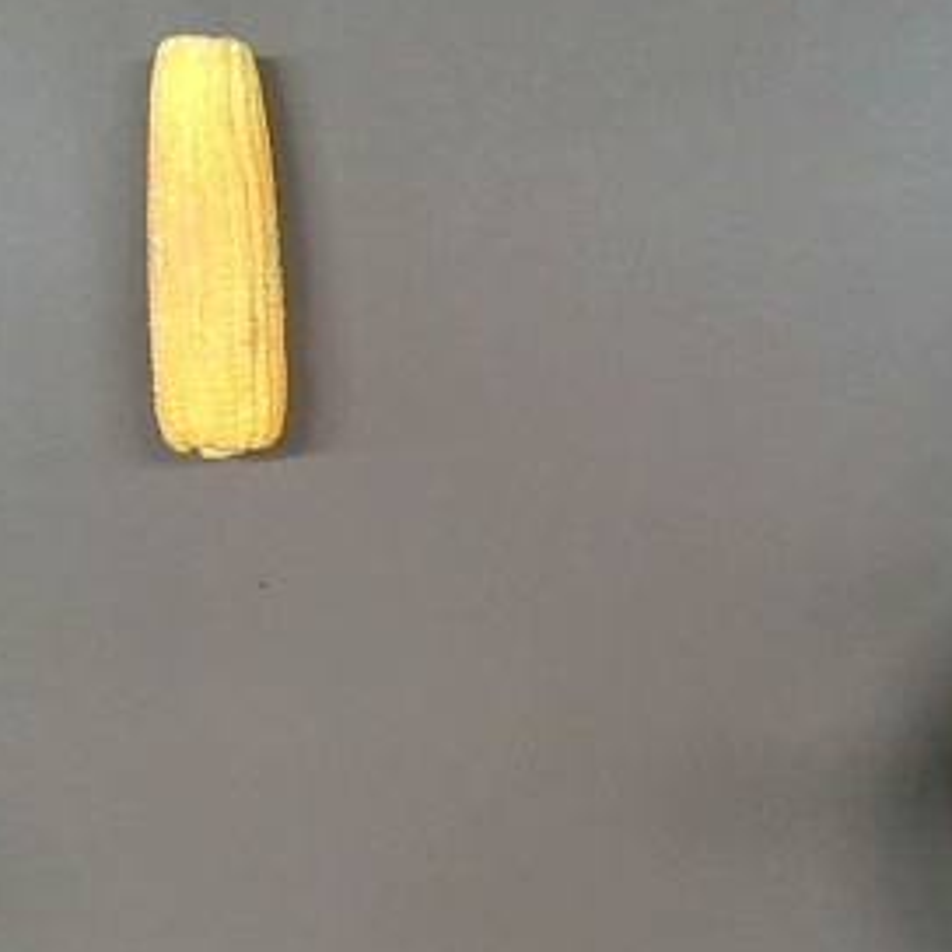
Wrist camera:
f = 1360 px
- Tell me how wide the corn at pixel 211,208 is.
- ~1.9 inches
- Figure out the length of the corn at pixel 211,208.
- ~6.0 inches
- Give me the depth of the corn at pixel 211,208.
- ~19.7 inches
